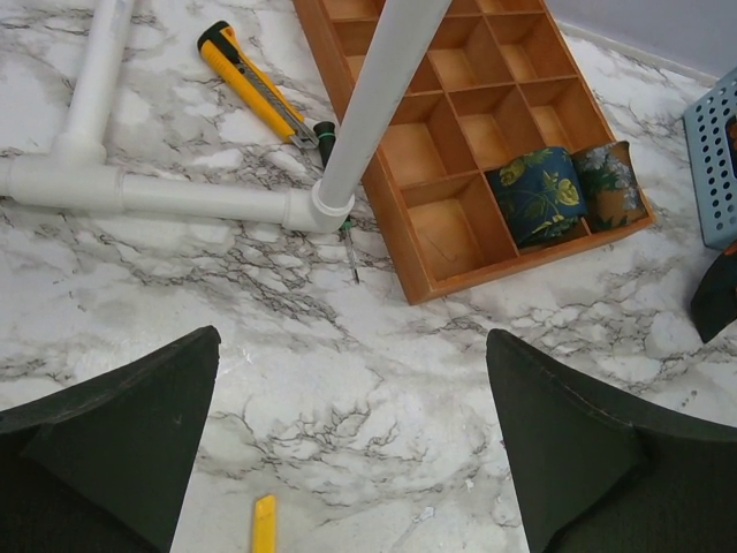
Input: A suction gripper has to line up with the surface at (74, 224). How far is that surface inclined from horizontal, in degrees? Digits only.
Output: 0
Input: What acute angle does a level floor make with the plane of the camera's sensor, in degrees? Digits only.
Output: 24
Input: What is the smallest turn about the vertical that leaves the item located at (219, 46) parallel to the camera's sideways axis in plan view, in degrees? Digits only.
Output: 49
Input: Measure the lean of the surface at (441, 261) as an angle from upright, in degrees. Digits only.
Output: 88
